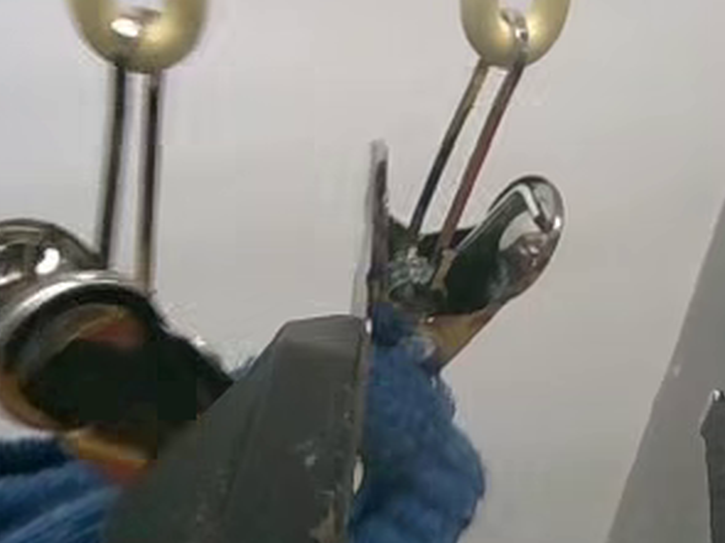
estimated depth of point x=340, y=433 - 7.6 cm
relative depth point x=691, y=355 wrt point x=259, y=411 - 74.0 cm
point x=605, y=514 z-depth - 88.8 cm
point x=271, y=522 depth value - 6.7 cm
